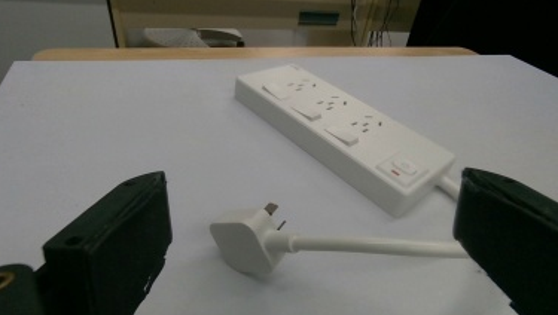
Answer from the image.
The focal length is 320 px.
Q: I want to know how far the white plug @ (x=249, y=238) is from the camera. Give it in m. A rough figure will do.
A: 0.17 m
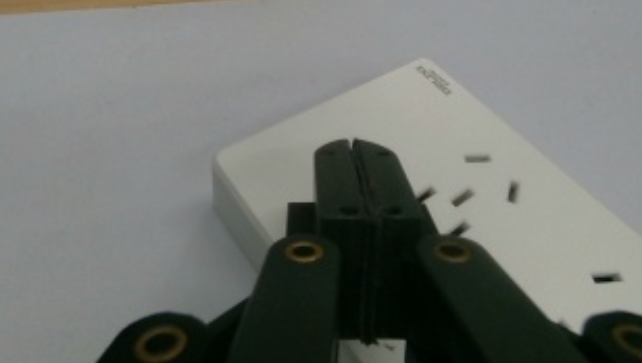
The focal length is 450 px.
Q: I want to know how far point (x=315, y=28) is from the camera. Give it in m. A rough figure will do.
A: 0.20 m
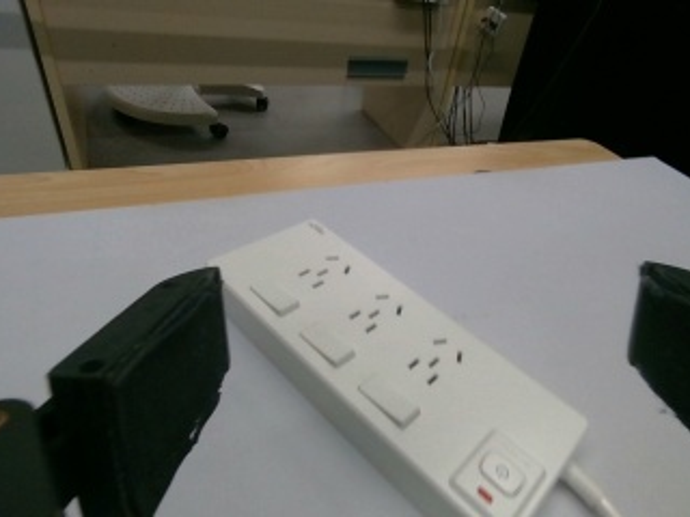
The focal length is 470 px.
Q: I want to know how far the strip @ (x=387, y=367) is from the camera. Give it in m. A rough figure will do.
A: 0.24 m
